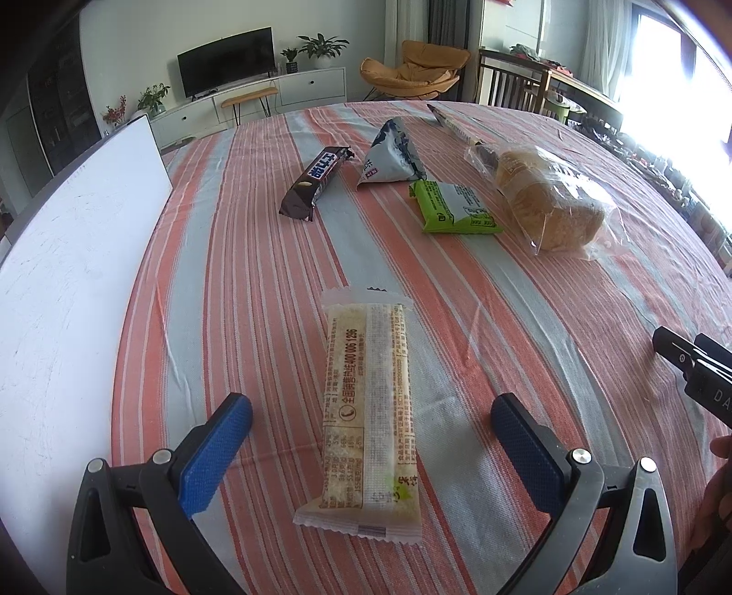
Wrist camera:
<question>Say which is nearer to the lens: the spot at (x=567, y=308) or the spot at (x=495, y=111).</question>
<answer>spot at (x=567, y=308)</answer>
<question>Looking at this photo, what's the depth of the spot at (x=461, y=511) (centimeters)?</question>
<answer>8.7</answer>
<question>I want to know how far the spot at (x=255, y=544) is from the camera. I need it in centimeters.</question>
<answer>7.7</answer>
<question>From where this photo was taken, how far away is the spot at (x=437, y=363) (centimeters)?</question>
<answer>12.6</answer>
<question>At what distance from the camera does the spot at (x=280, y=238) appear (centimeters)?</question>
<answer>17.8</answer>
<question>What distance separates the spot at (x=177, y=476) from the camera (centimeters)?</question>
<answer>5.4</answer>
